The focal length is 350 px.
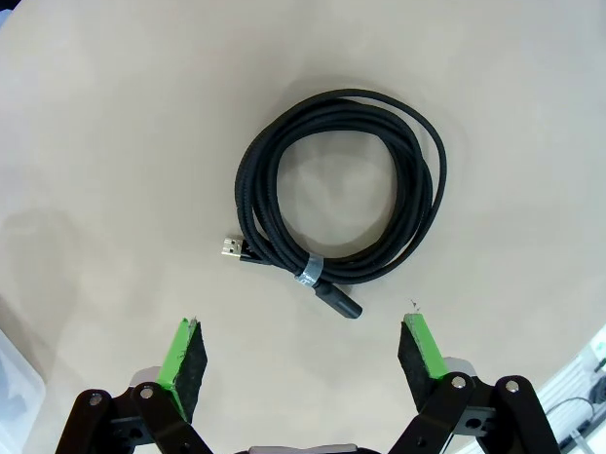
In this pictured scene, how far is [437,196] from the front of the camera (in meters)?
0.215

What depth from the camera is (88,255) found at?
0.225 metres

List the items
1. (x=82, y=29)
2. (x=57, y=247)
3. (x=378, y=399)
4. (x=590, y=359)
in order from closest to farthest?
(x=82, y=29), (x=57, y=247), (x=378, y=399), (x=590, y=359)

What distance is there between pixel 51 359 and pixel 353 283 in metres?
0.275

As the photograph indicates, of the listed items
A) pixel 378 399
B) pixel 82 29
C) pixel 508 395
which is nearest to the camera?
pixel 508 395

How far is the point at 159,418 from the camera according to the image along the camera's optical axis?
80 mm

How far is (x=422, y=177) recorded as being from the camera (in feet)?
0.694

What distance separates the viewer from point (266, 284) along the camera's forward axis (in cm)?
24.1

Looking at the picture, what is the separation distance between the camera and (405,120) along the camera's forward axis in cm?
21.8

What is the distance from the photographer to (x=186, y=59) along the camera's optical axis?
19.6 cm

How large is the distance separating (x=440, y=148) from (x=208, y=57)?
0.509ft

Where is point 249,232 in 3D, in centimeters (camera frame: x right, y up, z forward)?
(-3.1, -0.3, 20.7)

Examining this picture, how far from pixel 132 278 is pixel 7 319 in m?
0.154

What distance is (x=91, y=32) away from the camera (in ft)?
0.597

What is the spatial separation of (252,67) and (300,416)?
277 mm

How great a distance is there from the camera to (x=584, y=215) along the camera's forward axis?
252mm

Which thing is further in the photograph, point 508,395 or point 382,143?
point 382,143

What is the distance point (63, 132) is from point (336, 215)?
19.9 centimetres

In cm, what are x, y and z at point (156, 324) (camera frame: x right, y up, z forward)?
(-11.0, -7.3, 24.4)

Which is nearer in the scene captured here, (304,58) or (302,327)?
(304,58)

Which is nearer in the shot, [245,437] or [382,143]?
[382,143]

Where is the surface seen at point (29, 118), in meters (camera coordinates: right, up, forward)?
(-0.197, 0.080, 0.192)

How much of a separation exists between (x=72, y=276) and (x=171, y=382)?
0.613ft
